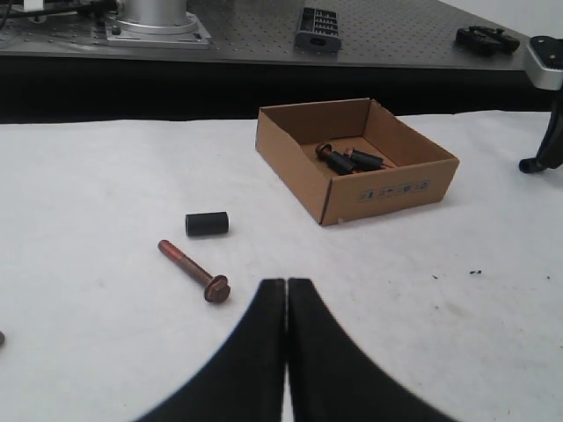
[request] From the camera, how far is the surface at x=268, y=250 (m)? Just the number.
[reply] 0.348
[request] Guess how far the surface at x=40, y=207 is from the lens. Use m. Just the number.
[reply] 0.353
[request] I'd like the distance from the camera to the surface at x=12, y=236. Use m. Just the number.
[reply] 0.322
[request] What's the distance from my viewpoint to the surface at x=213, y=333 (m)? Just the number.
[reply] 0.277
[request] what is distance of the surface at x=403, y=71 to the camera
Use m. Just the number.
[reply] 0.638
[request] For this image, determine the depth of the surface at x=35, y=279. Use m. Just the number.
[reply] 0.293
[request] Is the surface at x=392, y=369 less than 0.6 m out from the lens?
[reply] yes
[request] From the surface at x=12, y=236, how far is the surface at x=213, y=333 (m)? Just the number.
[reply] 0.171
